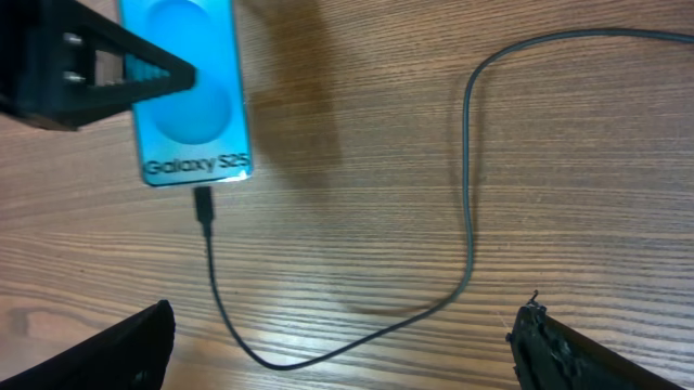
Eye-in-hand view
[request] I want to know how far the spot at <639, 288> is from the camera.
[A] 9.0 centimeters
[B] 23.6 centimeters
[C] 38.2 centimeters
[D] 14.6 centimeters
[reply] B
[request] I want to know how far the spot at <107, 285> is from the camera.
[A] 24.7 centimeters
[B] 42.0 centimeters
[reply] B
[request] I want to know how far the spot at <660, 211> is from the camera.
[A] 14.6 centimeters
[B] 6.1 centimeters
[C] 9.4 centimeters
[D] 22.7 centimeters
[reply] D
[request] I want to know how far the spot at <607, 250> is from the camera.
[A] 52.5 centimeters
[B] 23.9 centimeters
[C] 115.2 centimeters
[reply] B
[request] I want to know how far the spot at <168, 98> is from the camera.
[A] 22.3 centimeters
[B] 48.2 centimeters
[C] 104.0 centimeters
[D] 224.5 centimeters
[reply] A
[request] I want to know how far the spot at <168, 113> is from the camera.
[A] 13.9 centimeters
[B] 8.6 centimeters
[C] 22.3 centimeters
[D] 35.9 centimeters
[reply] C
